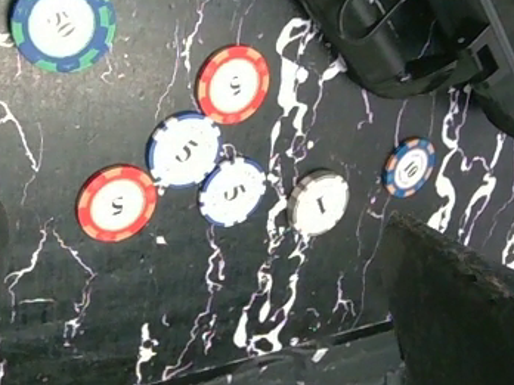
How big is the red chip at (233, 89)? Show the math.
True size ≈ 3.9 cm
Edge pixels: (233, 46), (233, 123)
Apparent size = 123 - 46 = 77 px
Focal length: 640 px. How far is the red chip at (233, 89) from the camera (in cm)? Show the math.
Depth = focal length × true size / apparent size = 640 × 3.9 / 77 = 32.4 cm
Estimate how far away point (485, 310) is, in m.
0.093
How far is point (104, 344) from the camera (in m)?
0.340
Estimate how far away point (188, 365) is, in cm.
37.7
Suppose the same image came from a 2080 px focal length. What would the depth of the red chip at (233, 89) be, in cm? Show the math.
Depth = focal length × true size / apparent size = 2080 × 3.9 / 77 = 105.4 cm
